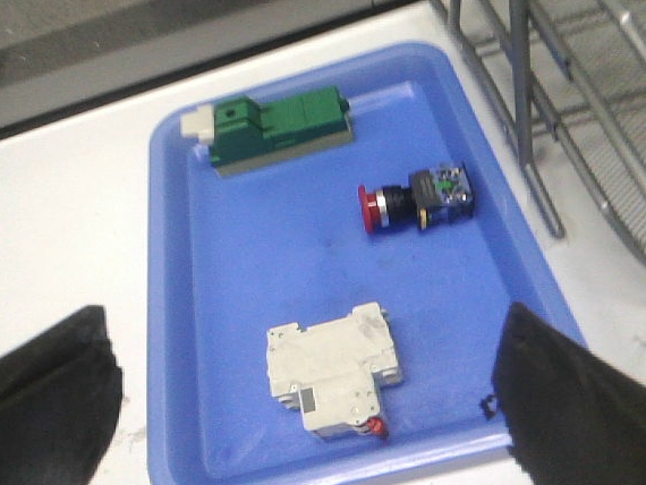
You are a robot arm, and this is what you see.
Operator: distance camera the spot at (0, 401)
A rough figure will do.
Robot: The depth of the spot at (0, 401) is 3 inches.
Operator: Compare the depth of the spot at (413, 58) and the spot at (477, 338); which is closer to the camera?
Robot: Of the spot at (413, 58) and the spot at (477, 338), nearest the camera position is the spot at (477, 338).
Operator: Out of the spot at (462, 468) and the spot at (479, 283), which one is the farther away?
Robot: In this photo, of the spot at (462, 468) and the spot at (479, 283), the more distant one is the spot at (479, 283).
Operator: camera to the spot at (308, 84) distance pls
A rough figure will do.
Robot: The z-distance from the camera to the spot at (308, 84) is 18 inches.
